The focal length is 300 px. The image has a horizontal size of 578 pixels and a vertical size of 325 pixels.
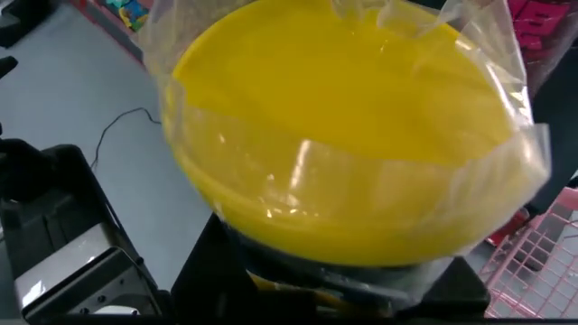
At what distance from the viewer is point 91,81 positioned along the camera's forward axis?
1882 mm

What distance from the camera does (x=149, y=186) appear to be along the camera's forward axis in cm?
144.5

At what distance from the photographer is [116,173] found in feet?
5.018

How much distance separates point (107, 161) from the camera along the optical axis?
5.187 ft

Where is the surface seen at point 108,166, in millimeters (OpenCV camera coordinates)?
(-948, 21, 1564)

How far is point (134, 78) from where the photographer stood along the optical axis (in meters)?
1.782

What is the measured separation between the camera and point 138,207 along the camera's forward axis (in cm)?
141.2

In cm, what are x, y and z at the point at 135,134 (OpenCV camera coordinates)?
(-83.0, -15.5, 160.5)

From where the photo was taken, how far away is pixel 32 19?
2.331 meters

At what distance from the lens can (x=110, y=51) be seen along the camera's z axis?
77.03 inches

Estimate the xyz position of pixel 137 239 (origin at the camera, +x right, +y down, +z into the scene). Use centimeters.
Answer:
(-67.8, 34.9, 133.6)

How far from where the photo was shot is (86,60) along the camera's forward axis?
1.990m
